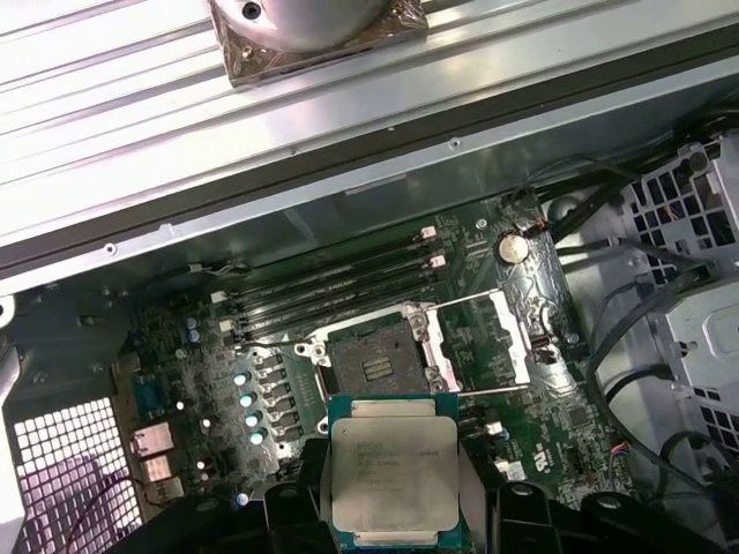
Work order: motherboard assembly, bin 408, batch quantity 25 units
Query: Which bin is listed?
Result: Bin 408
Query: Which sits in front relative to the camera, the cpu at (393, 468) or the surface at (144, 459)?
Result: The cpu at (393, 468).
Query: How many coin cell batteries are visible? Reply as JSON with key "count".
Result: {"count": 1}
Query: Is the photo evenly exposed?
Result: No, the metal at the upper left is very bright while the gripper at the bottom is dark.
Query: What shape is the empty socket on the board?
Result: The empty socket is roughly square.
